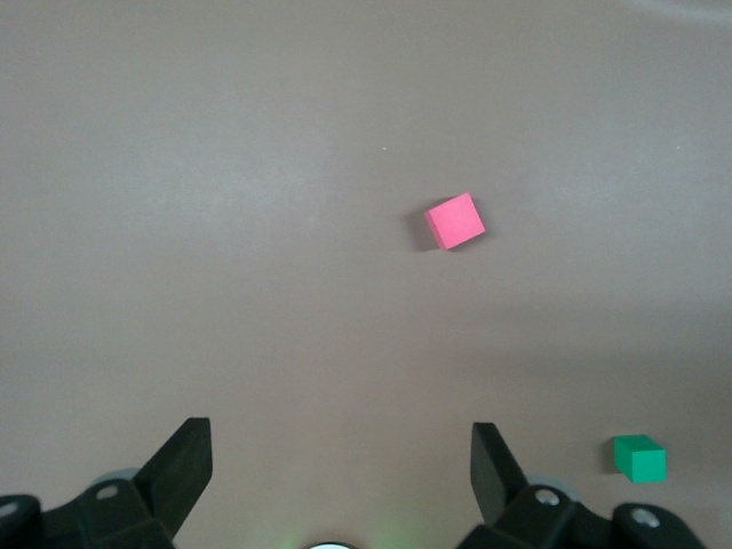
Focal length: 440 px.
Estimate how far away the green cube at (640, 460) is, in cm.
65.5
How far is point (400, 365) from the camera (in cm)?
68.9
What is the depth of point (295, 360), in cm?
69.0
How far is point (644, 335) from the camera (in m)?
0.681
